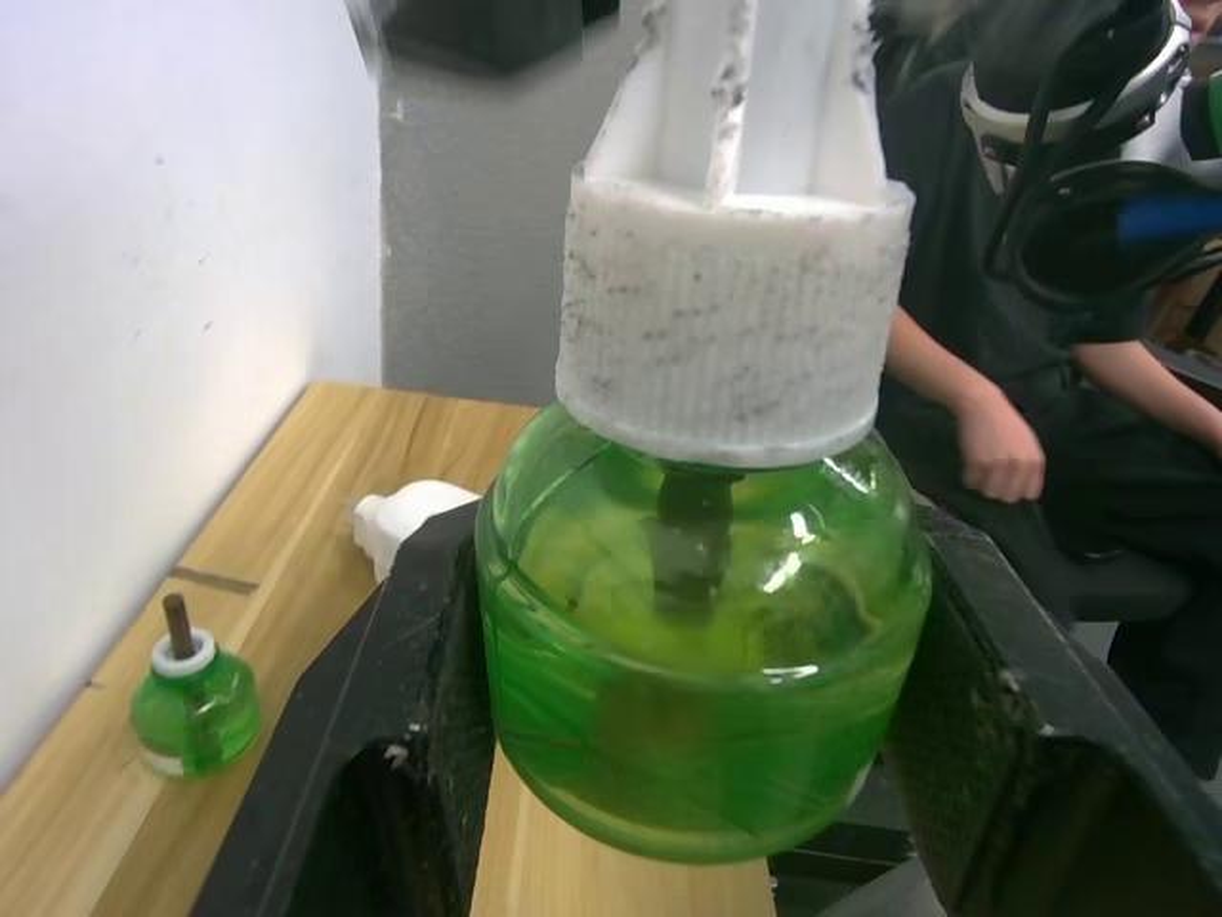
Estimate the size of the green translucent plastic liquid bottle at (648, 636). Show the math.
True size ≈ 3.9 cm
Edge pixels: (486, 621), (909, 662)
Size in pixels = sqrt((909 - 486)^2 + (662 - 621)^2) = 425 px
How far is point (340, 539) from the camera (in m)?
0.422
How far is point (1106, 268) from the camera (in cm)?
26.7
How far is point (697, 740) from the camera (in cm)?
6.5
